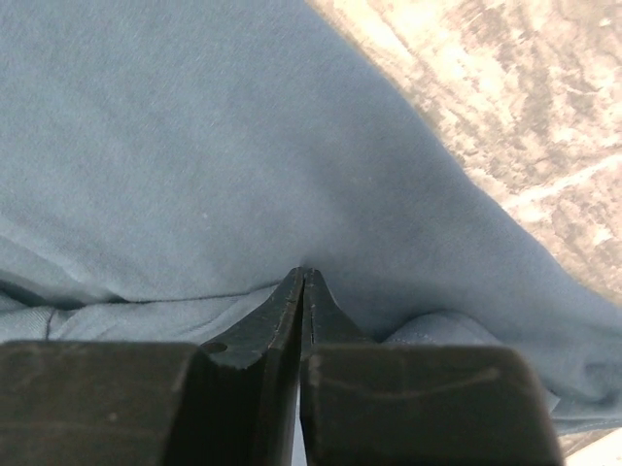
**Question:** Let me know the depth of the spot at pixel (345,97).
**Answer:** 12.7 centimeters

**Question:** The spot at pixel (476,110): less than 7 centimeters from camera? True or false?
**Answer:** False

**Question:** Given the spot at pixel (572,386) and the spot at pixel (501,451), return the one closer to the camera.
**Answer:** The spot at pixel (501,451)

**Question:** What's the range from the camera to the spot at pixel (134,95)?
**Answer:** 12.3 centimeters

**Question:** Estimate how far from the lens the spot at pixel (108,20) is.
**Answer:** 11.4 centimeters

